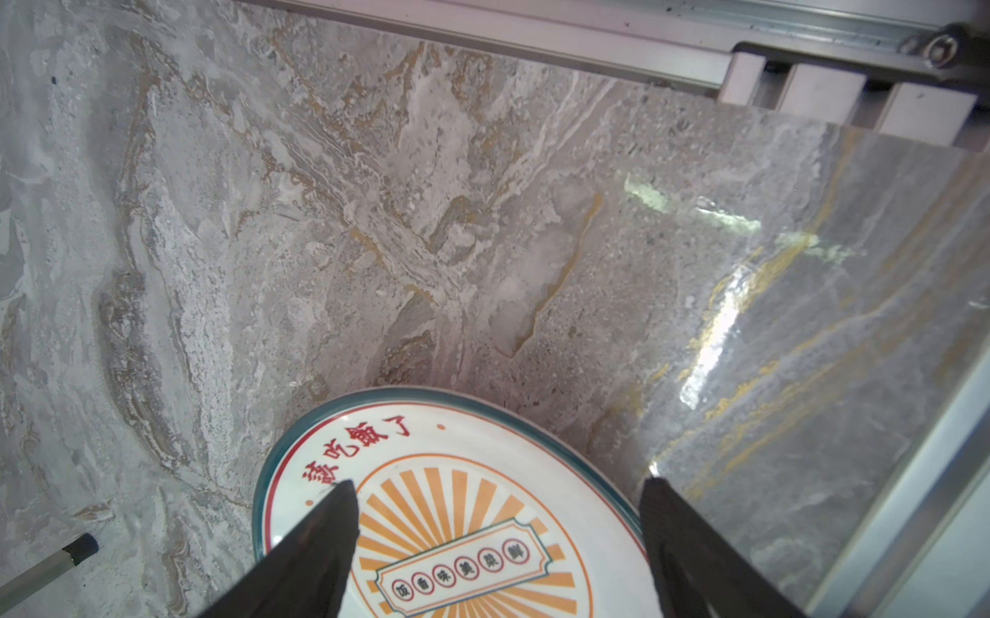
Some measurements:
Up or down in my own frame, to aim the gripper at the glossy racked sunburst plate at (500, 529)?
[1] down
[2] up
[1] down
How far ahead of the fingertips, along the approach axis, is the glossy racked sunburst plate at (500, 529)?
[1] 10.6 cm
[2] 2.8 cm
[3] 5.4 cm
[2] 2.8 cm
